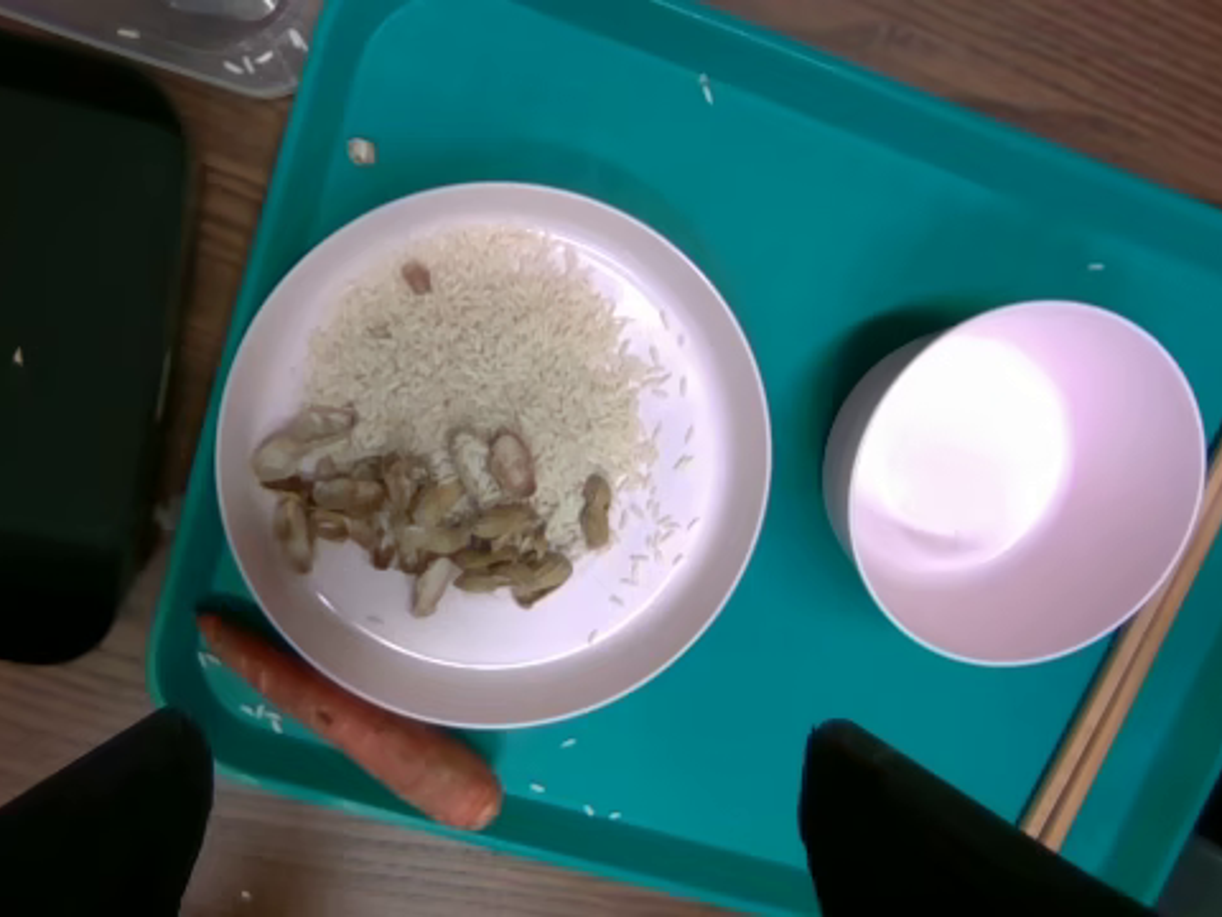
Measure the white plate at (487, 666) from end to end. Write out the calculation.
Real size: about 18.7 cm
Endpoints: (217, 455), (770, 455)
Size in the image = 770 - 217 = 553 px
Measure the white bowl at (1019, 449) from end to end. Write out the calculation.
Real size: about 11.4 cm
Endpoints: (948, 331), (1099, 634)
Size in the image = sqrt((1099 - 948)^2 + (634 - 331)^2) = 339 px
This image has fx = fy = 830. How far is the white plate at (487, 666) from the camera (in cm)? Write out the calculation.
Depth = focal length * real size / size in the image = 830 * 18.7 / 553 = 28.1 cm
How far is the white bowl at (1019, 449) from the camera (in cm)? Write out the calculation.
Depth = focal length * real size / size in the image = 830 * 11.4 / 339 = 27.9 cm
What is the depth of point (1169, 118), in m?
0.293
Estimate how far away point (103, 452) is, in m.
0.287
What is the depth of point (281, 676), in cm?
29.1
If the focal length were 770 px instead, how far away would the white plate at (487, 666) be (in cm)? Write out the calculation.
Depth = focal length * real size / size in the image = 770 * 18.7 / 553 = 26.0 cm
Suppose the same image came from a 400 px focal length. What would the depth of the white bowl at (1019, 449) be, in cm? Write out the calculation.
Depth = focal length * real size / size in the image = 400 * 11.4 / 339 = 13.5 cm
